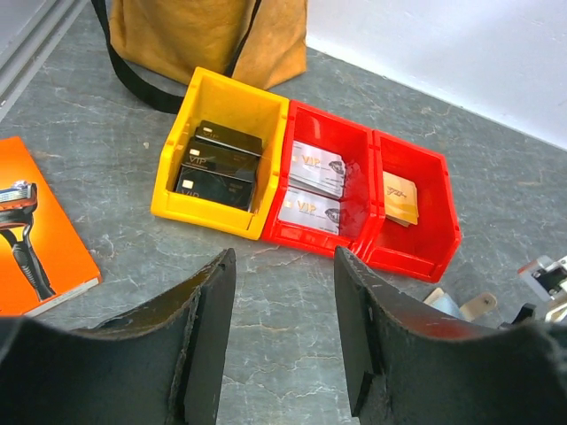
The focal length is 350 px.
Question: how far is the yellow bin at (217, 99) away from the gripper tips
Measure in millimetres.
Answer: The fingertips are 338 millimetres from the yellow bin at (217, 99).

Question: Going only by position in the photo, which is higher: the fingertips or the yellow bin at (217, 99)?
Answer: The yellow bin at (217, 99) is higher in the photo.

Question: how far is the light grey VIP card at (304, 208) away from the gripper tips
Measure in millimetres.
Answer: The fingertips are 311 millimetres from the light grey VIP card at (304, 208).

